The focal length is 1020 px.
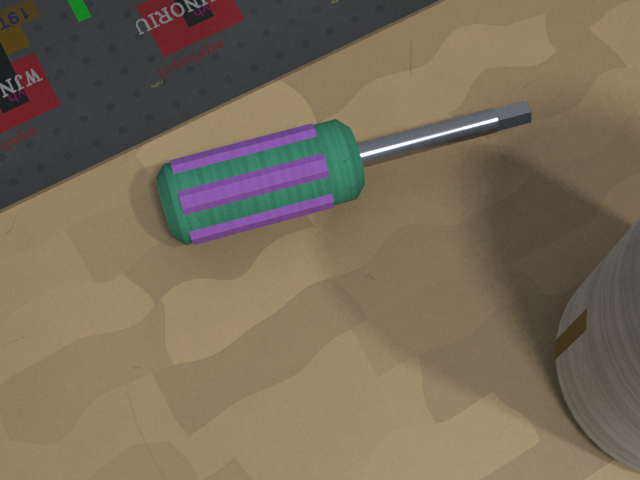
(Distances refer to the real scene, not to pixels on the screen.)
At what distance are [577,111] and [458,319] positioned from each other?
0.07 metres

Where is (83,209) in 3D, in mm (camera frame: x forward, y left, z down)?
(289, 67, -9)

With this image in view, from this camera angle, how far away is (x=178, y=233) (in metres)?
0.27

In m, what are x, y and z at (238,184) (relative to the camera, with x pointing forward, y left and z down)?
(0.265, 0.021, -0.014)

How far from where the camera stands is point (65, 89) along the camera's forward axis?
4.140 feet

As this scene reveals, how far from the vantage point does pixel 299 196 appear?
0.27 metres

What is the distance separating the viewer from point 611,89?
30.2cm

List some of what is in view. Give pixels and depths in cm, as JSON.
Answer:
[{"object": "screwdriver", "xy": [298, 171], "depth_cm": 26.7}]

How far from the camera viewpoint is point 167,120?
124.8 cm

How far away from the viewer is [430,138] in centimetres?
28.0

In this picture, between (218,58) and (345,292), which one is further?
(218,58)

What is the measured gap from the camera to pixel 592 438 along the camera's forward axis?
0.26 meters

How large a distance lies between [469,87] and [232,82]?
0.99 metres

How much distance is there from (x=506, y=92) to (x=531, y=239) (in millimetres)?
46

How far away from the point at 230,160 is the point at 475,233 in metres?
0.07

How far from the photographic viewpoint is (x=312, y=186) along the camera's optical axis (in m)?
0.27

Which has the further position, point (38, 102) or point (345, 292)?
point (38, 102)

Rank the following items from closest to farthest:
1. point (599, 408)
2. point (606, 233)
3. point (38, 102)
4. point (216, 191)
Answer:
point (599, 408) → point (216, 191) → point (606, 233) → point (38, 102)
